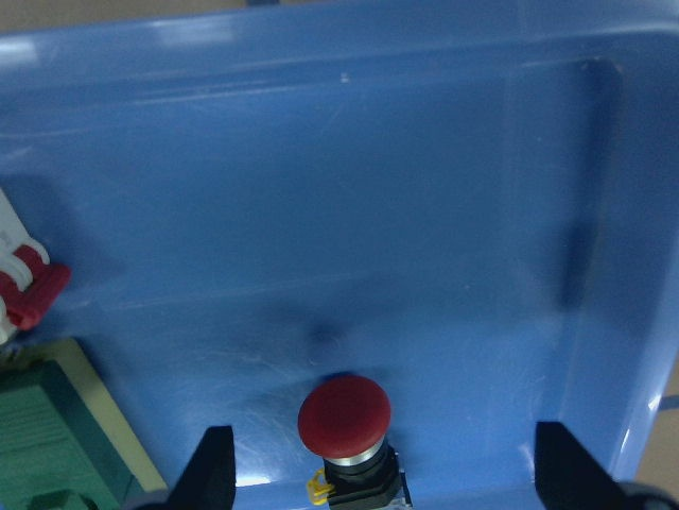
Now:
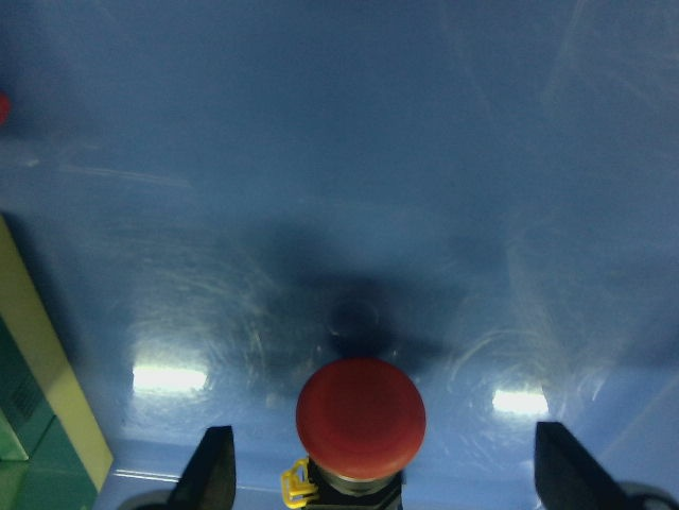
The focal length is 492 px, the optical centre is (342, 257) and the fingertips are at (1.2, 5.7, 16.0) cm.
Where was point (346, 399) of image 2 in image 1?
[330, 407]
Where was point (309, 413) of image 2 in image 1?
[306, 424]
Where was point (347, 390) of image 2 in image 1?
[330, 401]
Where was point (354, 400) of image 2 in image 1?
[335, 406]
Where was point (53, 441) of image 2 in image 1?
out of view
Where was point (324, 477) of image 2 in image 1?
[334, 473]
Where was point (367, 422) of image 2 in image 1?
[346, 417]
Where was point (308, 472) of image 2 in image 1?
[325, 476]
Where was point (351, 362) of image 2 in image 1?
[331, 383]
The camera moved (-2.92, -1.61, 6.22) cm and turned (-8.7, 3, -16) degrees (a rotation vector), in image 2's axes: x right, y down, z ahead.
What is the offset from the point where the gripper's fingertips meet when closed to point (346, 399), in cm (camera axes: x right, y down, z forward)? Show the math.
Match in image 1: (330, 407)
Lens distortion: small
Without the rotation = (330, 407) rotated by (8.7, -3, 16) degrees = (276, 318)
Disparity in y = 318 − 399 = -81 px
Pixels from centre = 318 − 257 = 61 px
Depth = (focal length × move down − pixels from centre × move ahead) ÷ disparity = (492 × (-1.61) − 61 × 6.22) ÷ (-81) = (-792.12 − 379.42) ÷ (-81) = -1171.54 ÷ (-81) = 14.5 cm
Right of the camera = (x − centre x) × depth ÷ focal length = (346 − 342) × 14.5 ÷ 492 = 0.1 cm
Down from the camera = (y − centre y) × depth ÷ focal length = (399 − 257) × 14.5 ÷ 492 = 4.2 cm
From the fingertips = (right, down, depth) − fingertips = (0.1, 4.2, 14.5) − (1.2, 5.7, 16.0) = (-1.1, -1.5, -1.5) cm
Would the fingertips close on that exact spot? maybe
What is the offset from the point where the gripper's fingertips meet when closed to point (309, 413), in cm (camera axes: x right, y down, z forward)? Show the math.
Match in image 1: (306, 424)
Lens distortion: small
Without the rotation = (306, 424) rotated by (8.7, -3, 16) degrees = (249, 327)
Disparity in y = 327 − 413 = -86 px
Pixels from centre = 327 − 257 = 70 px
Depth = (focal length × move down − pixels from centre × move ahead) ÷ disparity = (492 × (-1.61) − 70 × 6.22) ÷ (-86) = (-792.12 − 435.4) ÷ (-86) = -1227.52 ÷ (-86) = 14.3 cm
Right of the camera = (x − centre x) × depth ÷ focal length = (309 − 342) × 14.3 ÷ 492 = -1.0 cm
Down from the camera = (y − centre y) × depth ÷ focal length = (413 − 257) × 14.3 ÷ 492 = 4.5 cm
From the fingertips = (right, down, depth) − fingertips = (-1.0, 4.5, 14.3) − (1.2, 5.7, 16.0) = (-2.2, -1.2, -1.7) cm
Would the fingertips close on that exact spot? maybe
